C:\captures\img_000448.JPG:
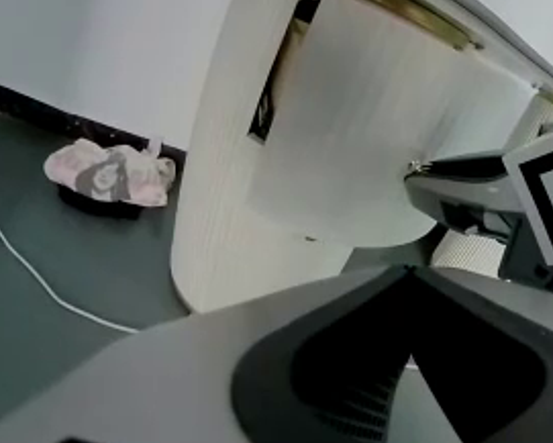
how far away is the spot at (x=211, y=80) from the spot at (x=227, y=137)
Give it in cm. 9.9 cm
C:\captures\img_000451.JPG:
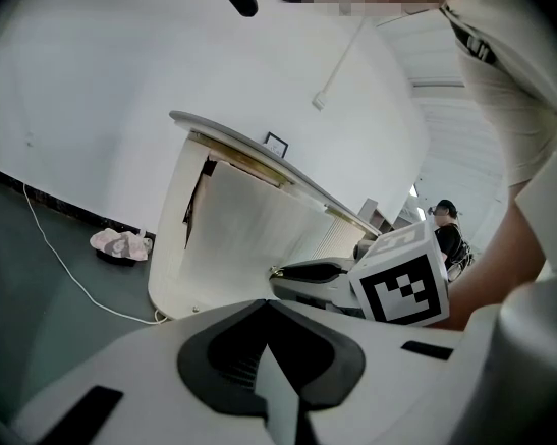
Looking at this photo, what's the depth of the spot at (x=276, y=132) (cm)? 87.8 cm
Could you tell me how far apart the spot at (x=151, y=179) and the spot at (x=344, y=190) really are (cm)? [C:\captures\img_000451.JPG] 144.4 cm
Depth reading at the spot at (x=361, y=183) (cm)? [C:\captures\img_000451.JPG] 136.9 cm
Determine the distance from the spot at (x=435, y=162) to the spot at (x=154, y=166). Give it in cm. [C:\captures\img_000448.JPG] 81.3 cm
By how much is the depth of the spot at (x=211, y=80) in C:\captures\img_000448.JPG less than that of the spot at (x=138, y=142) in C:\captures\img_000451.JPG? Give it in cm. 10.9 cm
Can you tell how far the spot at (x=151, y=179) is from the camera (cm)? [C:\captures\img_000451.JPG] 69.1 cm
